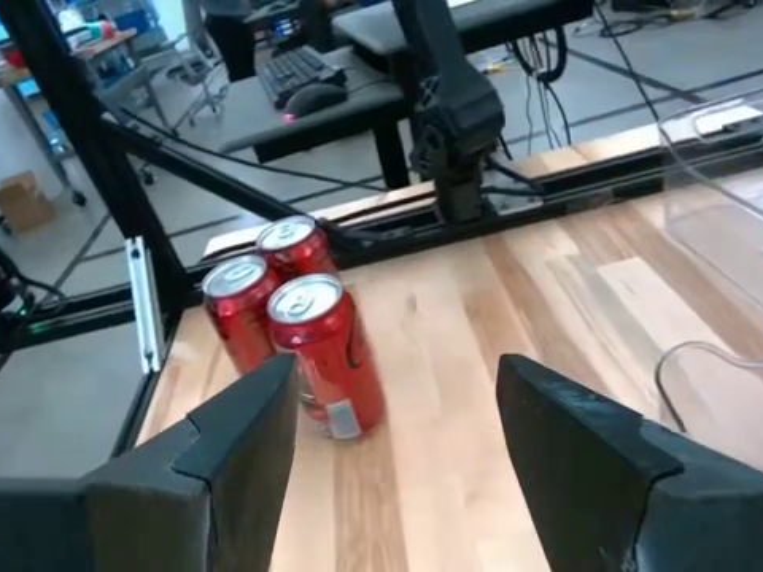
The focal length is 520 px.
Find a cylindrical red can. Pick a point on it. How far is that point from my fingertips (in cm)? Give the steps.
Where the fingertips would meet: at (397, 378), depth: about 10.9 cm
Cylindrical red can: at (317, 331), depth: about 34.6 cm
Ahead = object depth - fingertip depth = 34.6 - 10.9 = 23.7 cm
Right of the fingertips: about -3.1 cm
Down from the fingertips: about 0.9 cm
Distance = sqrt(ahead^2 + right^2 + down^2) = sqrt(23.7^2 + (-3.1)^2 + 0.9^2) = 23.9 cm
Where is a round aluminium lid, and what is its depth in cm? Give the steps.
Pixel: (305, 296)
Edge pixels: (269, 311), (342, 286)
Size in pixels = sqrt((342 - 269)^2 + (311 - 286)^2) = 77 px
True size: about 5.4 cm
Distance from the camera = focal length * true size / size in pixels = 520 * 5.4 / 77 = 36.5 cm
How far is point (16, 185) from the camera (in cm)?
360.4
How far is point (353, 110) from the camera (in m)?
0.947
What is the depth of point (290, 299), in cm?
36.6
